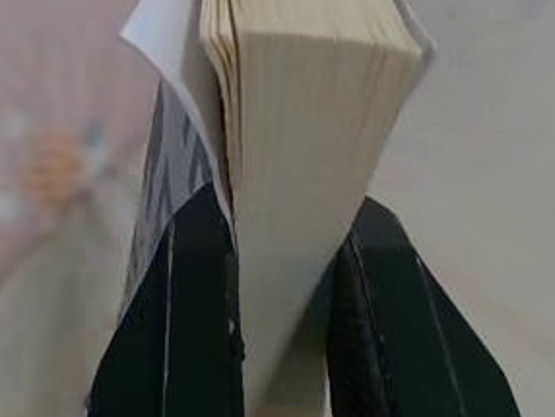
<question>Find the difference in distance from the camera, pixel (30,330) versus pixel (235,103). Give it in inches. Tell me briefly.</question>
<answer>Pixel (30,330) is 16.5in farther back.</answer>
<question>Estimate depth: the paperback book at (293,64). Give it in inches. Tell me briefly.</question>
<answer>It's roughly 3.1in from the lens.</answer>
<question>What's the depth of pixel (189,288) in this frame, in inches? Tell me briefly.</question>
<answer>It's roughly 3.1in from the lens.</answer>
